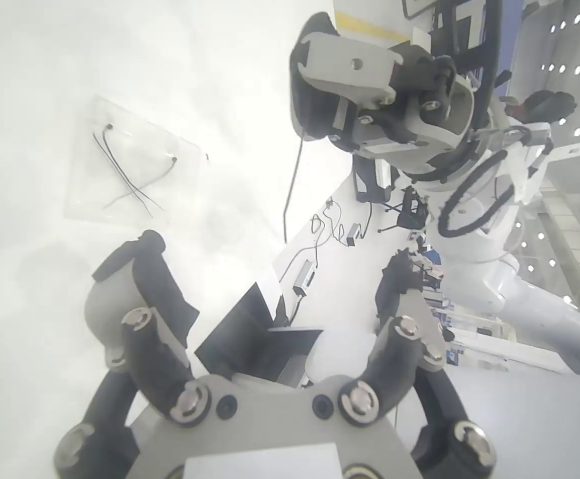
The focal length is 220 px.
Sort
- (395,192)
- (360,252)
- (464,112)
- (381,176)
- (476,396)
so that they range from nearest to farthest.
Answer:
(464,112), (476,396), (381,176), (360,252), (395,192)

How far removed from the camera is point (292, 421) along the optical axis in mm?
55

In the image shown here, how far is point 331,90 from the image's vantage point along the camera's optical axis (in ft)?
0.41

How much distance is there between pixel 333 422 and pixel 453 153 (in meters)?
0.20

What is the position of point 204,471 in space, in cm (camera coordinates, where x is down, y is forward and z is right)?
(5.1, 4.6, -1.9)

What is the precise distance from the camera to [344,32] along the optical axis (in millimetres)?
2110

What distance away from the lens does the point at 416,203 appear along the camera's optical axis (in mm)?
3703

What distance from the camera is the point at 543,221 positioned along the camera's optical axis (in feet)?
15.15

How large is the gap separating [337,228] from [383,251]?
2.05m

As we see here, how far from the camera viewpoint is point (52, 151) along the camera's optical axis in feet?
0.59

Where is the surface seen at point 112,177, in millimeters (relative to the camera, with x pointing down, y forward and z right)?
(-60, 214, -175)

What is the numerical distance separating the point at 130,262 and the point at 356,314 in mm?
3314

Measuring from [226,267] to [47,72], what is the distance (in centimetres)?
25.9

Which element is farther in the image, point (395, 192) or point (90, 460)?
point (395, 192)

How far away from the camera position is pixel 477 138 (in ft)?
0.57

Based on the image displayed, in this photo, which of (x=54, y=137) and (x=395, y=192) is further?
(x=395, y=192)

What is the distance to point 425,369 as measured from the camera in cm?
7.7

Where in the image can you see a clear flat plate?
(87, 194)
